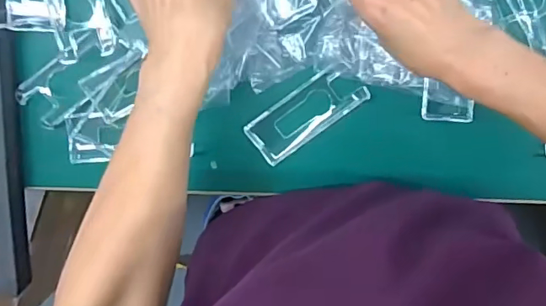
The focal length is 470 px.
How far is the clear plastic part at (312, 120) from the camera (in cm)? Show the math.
Endpoints: (256, 150), (353, 80)
Physical span ~ 10.6 cm
Span in pixels = sqrt((353 - 256)**2 + (150 - 80)**2) = 120 px
Depth = focal length * physical span / span in pixels = 470 * 10.6 / 120 = 41.5 cm
